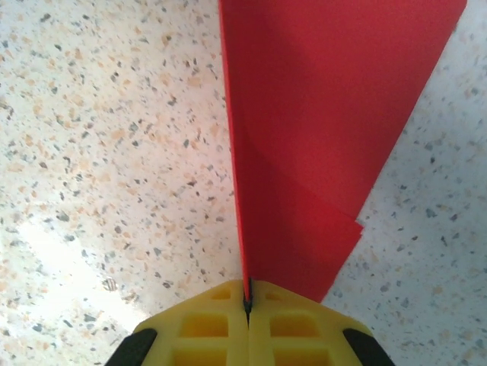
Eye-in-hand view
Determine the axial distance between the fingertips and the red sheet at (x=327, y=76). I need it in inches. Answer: 2.1
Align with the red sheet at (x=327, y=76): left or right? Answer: right
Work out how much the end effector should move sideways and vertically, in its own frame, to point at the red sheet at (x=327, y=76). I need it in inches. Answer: 1.2 right, 2.3 up
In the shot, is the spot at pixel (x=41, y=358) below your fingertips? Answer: yes
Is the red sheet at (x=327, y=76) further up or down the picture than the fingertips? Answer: up
